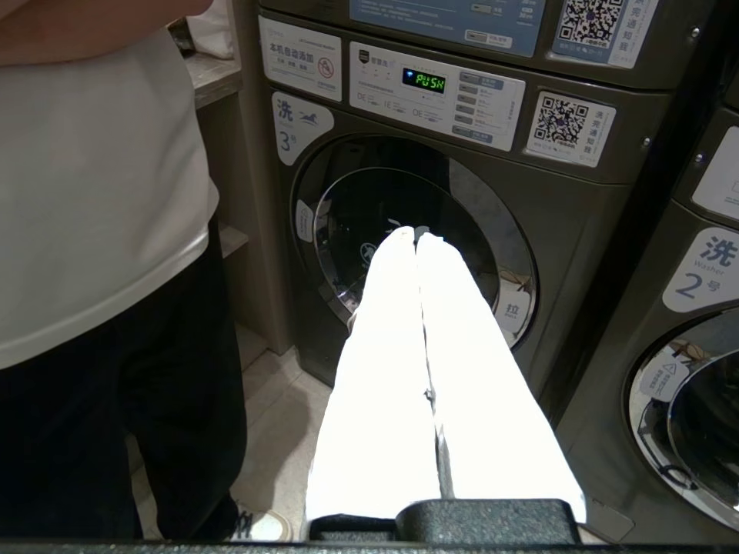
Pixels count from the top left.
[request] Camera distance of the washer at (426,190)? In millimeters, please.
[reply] It's about 904 mm away.
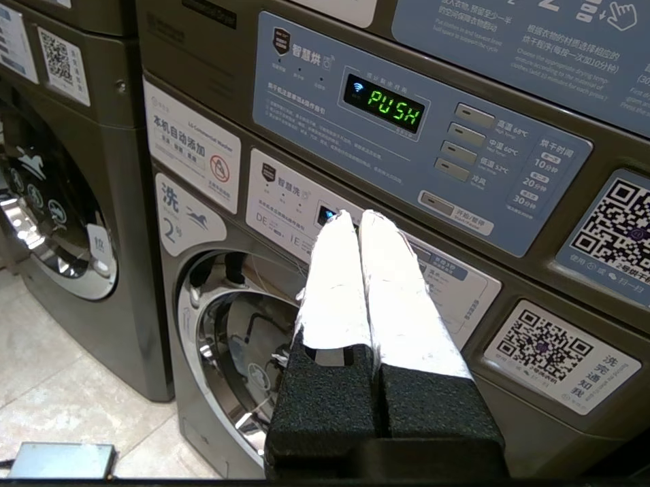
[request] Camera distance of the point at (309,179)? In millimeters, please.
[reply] It's about 449 mm away.
